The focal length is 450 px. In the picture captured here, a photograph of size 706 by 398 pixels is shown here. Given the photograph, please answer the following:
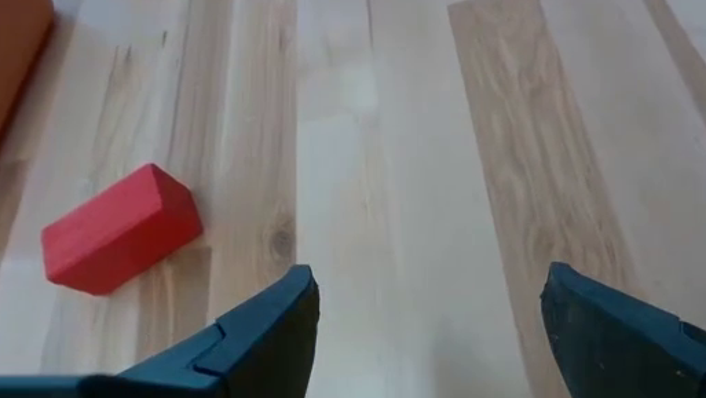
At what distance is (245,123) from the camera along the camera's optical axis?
0.250m

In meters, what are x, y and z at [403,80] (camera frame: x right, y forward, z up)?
(0.027, 0.229, 0.061)

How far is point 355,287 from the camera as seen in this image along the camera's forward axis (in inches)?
7.42

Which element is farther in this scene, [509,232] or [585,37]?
[585,37]

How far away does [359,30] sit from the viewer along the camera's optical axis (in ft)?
0.834

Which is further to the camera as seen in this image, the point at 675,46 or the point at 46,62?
the point at 46,62

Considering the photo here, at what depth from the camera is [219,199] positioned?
9.14 inches

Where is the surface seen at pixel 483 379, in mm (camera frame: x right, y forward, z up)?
(48, 157, -66)

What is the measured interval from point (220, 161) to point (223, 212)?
3.1 centimetres

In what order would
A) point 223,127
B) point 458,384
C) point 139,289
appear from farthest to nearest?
point 223,127, point 139,289, point 458,384

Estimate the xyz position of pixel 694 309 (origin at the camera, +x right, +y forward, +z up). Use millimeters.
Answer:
(120, 145, -39)

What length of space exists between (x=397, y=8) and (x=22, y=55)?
259 millimetres

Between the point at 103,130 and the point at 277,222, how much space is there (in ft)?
0.475

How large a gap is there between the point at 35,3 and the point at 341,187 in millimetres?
282

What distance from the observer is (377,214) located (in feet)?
0.656

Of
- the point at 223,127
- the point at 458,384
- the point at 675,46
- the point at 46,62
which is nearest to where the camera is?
the point at 458,384

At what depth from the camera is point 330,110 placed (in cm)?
23.5

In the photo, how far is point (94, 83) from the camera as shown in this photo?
12.13 inches

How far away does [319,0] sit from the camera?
0.276 meters

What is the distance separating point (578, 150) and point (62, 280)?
0.773 feet

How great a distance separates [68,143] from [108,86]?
0.045 m

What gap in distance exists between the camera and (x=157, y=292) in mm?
218

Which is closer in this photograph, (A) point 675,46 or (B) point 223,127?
(A) point 675,46
